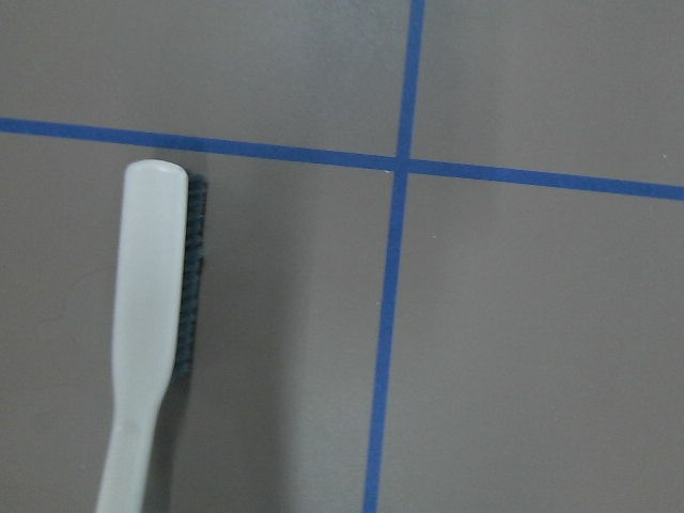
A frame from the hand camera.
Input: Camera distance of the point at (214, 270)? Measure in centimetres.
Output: Approx. 35.1 centimetres.
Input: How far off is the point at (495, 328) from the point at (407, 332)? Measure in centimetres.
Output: Approx. 6.2 centimetres.
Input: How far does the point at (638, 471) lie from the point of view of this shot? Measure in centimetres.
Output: Approx. 35.3 centimetres.
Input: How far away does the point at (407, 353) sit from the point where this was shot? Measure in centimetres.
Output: Approx. 35.1 centimetres.
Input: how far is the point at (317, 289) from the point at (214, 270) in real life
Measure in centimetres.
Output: Approx. 7.5 centimetres.
